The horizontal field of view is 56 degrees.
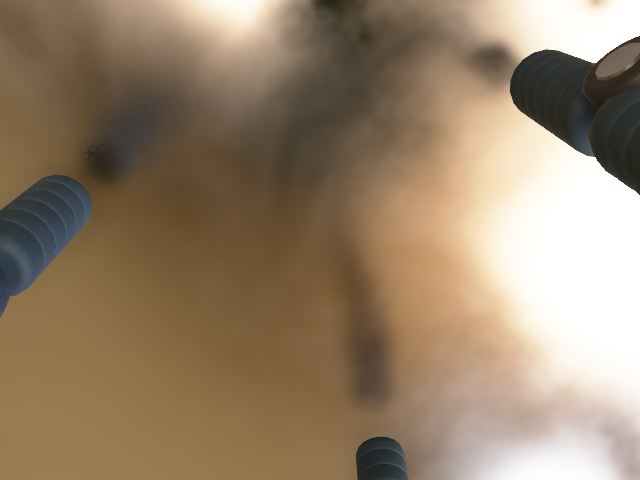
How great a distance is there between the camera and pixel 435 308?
0.191 metres

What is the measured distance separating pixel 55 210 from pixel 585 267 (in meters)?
0.151

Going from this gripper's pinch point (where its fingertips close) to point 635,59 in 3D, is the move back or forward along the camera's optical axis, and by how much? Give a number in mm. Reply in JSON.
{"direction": "back", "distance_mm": 67}

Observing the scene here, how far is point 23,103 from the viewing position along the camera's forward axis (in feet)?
0.531

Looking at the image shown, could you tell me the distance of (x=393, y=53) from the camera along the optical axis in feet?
0.513

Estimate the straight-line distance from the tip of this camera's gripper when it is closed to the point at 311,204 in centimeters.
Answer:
2.0

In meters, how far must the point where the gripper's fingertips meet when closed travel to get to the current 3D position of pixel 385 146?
0.037

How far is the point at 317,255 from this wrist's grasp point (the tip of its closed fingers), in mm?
16

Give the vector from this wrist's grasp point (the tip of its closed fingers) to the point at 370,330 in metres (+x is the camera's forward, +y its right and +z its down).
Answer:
(0.027, 0.015, 0.022)

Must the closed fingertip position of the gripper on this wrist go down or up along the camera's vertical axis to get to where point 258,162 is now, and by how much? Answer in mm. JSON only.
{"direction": "up", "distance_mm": 29}

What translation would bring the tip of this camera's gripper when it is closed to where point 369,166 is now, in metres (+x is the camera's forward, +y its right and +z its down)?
(0.003, 0.012, -0.028)

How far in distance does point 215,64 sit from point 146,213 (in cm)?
4.9

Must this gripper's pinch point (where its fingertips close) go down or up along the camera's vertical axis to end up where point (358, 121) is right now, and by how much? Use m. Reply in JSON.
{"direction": "up", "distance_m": 0.039}

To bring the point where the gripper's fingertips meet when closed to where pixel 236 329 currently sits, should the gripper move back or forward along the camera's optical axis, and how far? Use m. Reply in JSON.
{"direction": "forward", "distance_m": 0.027}

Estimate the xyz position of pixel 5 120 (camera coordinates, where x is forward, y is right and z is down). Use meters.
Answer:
(0.164, -0.086, -0.033)

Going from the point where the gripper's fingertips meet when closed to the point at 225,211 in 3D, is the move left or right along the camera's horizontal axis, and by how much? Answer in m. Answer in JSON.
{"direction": "left", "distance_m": 0.030}

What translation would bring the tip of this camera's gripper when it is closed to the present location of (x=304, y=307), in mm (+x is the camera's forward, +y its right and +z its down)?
(23, -7, 15)

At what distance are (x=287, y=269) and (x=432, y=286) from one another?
0.150 ft

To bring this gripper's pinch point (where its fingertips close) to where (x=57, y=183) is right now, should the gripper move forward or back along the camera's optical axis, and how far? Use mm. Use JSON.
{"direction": "back", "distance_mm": 19}

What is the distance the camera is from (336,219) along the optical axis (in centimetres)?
17.7
